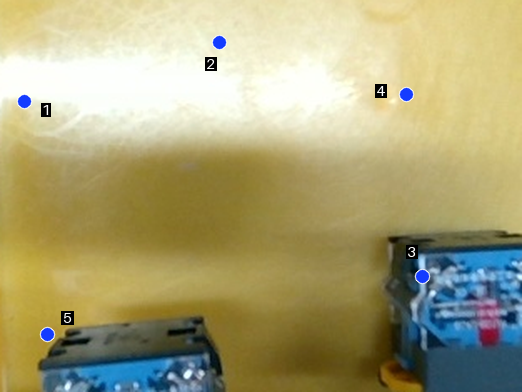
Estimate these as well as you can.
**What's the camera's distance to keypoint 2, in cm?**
17.3

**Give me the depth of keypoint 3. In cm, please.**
16.0

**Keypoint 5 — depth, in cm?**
17.5

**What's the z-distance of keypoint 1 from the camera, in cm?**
16.9

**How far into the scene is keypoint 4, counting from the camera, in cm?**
17.9

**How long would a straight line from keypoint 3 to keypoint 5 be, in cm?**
10.1

